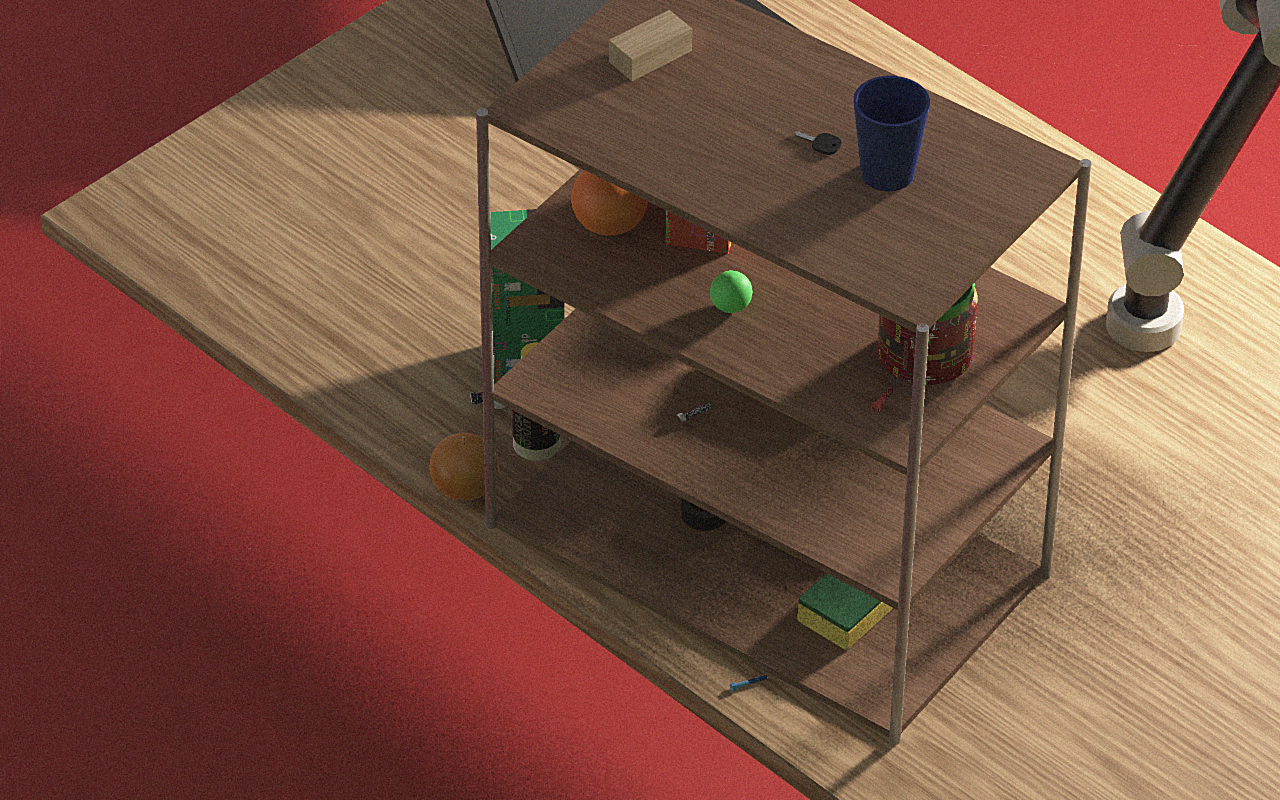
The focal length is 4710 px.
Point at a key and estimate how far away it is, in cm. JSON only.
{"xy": [822, 142], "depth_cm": 434.4}
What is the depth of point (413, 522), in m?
5.720
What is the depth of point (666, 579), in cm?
469.9
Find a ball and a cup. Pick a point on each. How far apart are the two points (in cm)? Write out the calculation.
Ball: at (731, 291), depth ≈ 442.0 cm
Cup: at (889, 130), depth ≈ 423.7 cm
Offset in the image plane ≈ 19.7 cm
Depth offset = 442.0 - 423.7 = 18.3 cm
Total distance = √(offset in the image plane² + depth offset²) = √(19.7² + 18.3²) = 26.9 cm
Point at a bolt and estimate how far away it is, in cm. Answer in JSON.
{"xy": [692, 413], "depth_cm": 459.8}
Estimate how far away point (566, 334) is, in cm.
468.7
